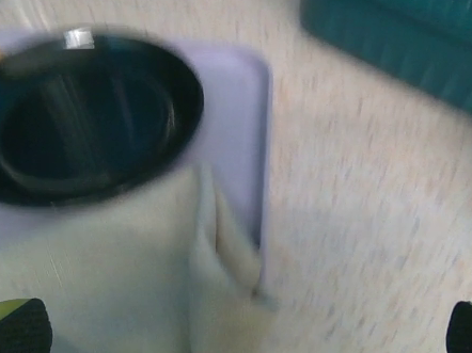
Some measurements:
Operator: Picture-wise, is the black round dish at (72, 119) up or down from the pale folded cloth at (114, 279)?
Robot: up
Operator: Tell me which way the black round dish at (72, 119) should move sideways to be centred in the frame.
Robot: right
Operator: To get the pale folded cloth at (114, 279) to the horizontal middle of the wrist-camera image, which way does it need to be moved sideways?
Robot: right
